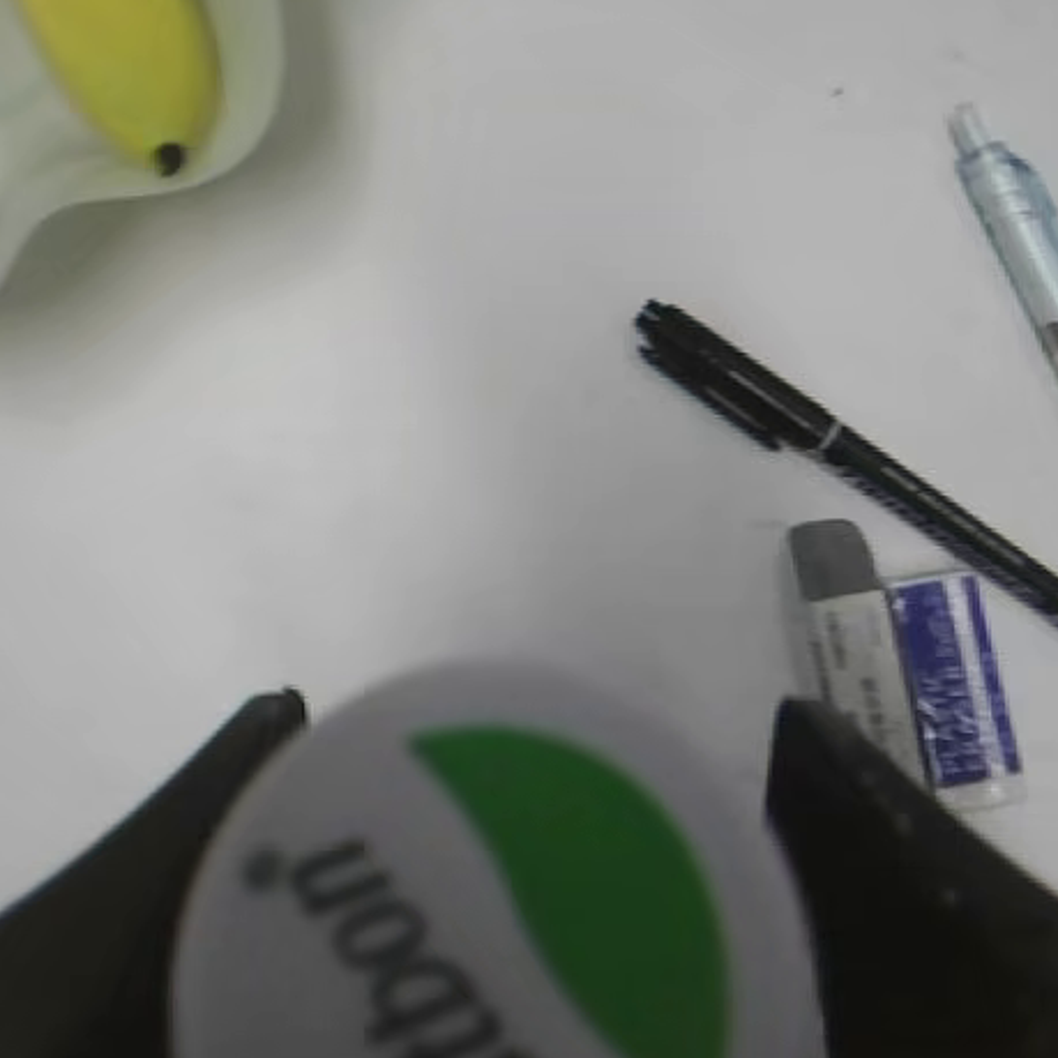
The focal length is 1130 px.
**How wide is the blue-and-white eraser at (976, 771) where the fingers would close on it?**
1.9 cm or so.

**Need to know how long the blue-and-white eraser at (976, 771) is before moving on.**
Maybe 5.0 cm.

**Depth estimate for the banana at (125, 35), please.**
Depth: 20.9 cm.

